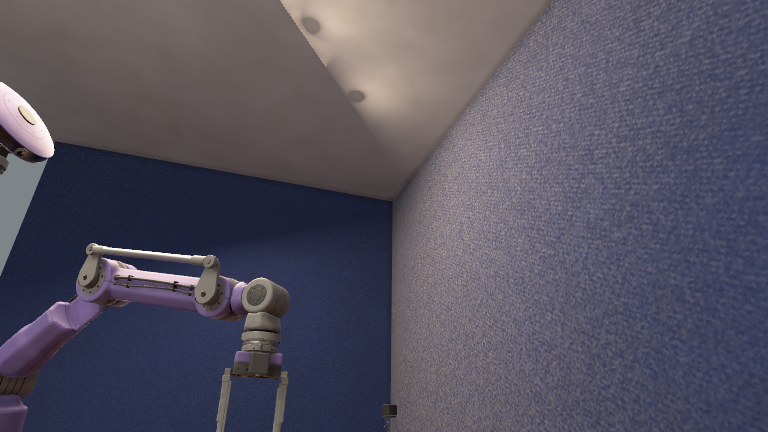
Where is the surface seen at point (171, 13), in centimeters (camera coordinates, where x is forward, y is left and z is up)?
(216.7, 102.8, 98.0)

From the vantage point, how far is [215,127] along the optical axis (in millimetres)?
2978

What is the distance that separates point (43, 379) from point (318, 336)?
1.621m

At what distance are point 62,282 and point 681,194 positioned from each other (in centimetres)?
329.2

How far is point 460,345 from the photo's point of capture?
2368 mm

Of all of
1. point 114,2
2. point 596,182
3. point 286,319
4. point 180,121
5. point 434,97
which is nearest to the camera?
point 596,182

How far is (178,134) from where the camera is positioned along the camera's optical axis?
305.6cm

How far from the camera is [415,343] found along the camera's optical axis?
2.932 metres

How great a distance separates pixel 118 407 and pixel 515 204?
2546 millimetres

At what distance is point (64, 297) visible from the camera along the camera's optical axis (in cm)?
278.5

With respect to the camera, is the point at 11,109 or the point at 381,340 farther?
the point at 381,340

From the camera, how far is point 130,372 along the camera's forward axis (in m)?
2.739

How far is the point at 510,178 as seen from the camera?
216.6cm

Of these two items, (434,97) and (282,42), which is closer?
(282,42)

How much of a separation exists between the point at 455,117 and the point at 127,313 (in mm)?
2437

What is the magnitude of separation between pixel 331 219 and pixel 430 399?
161.1cm

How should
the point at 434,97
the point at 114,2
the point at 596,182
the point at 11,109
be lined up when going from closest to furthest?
the point at 11,109 < the point at 596,182 < the point at 114,2 < the point at 434,97

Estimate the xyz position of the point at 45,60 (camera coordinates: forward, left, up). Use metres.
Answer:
(2.460, 1.859, 0.854)

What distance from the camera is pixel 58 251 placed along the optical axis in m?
2.878

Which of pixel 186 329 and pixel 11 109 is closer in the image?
pixel 11 109

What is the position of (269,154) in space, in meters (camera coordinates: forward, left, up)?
(3.258, 0.833, 0.447)

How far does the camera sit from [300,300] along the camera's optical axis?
3.266 meters

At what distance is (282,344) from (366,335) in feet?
2.016
